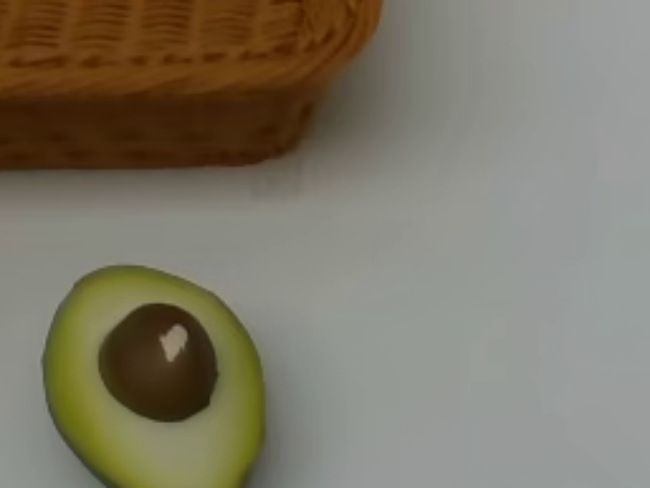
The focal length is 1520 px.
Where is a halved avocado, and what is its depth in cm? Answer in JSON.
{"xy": [155, 378], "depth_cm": 44.1}
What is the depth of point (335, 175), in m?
0.562
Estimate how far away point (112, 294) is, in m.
0.465
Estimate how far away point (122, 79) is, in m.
0.503
